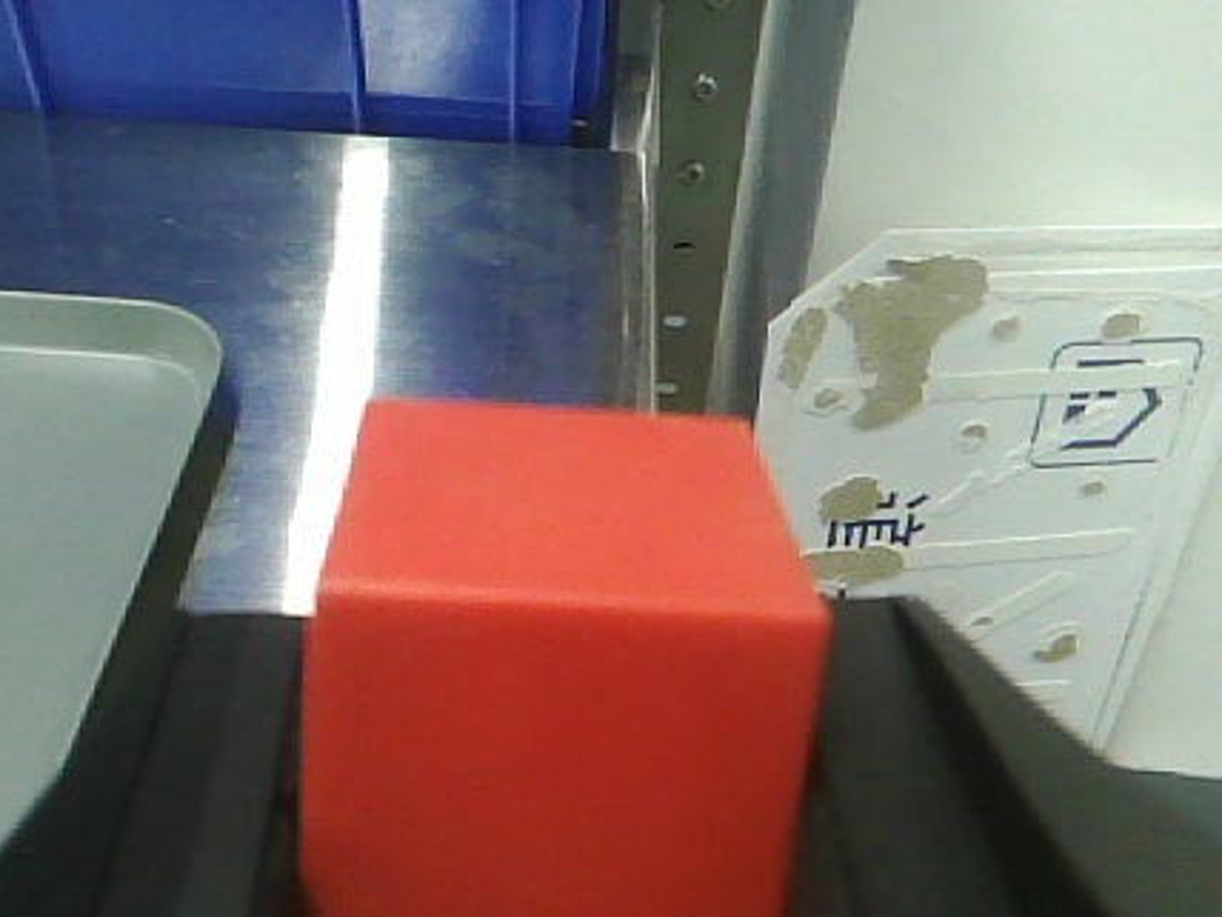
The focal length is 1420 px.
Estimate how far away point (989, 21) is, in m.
0.77
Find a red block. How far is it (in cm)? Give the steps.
Location: (572, 629)
Edges: (307, 699), (812, 730)
Apparent size = √((812 − 307)² + (730 − 699)²) = 506 px
Real size ≈ 3.2 cm
Distance = focal length × real size / apparent size = 1420 × 3.2 / 506 = 9.0 cm
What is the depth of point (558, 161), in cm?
57.1
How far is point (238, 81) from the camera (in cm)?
58.7
